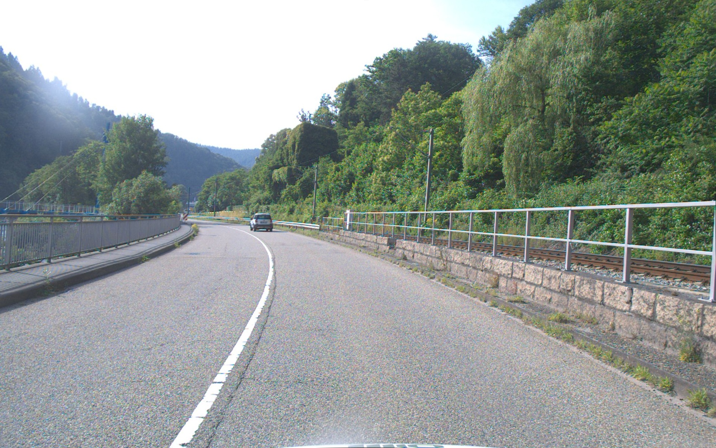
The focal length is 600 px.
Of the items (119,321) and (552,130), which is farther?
(552,130)

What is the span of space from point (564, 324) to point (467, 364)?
2415 millimetres

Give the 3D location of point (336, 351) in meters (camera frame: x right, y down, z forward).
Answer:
(-0.32, 1.47, 7.08)

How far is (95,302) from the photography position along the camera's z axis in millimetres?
10970

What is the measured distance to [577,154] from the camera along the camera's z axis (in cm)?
3894

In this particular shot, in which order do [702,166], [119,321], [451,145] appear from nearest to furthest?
[119,321] < [702,166] < [451,145]

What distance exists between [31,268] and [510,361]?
480 inches

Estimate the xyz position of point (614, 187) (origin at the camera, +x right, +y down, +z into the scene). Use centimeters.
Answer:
(1175, -145, 2822)

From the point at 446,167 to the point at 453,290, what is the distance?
40.2 meters

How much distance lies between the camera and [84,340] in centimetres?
755

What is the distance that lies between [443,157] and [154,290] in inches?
1721

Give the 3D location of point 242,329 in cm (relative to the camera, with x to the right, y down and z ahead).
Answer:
(-169, 145, 840)

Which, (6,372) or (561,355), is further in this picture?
(561,355)

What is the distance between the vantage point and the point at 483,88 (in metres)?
37.0

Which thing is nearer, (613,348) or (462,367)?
(462,367)

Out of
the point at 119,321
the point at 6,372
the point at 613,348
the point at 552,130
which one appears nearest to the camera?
the point at 6,372

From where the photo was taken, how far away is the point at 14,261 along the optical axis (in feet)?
45.1

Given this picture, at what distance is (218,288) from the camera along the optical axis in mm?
13311

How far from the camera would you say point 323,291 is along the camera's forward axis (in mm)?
13003

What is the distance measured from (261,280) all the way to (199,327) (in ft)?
20.3

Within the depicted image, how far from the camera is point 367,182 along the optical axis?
228 ft

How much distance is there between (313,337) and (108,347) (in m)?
2.52

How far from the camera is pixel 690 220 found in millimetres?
18137
